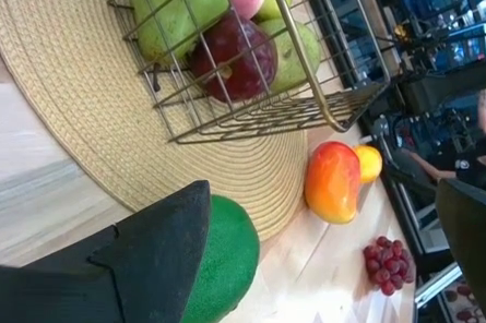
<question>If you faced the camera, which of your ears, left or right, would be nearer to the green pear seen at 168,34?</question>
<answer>right</answer>
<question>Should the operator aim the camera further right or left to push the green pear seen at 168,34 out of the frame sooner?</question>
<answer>right</answer>
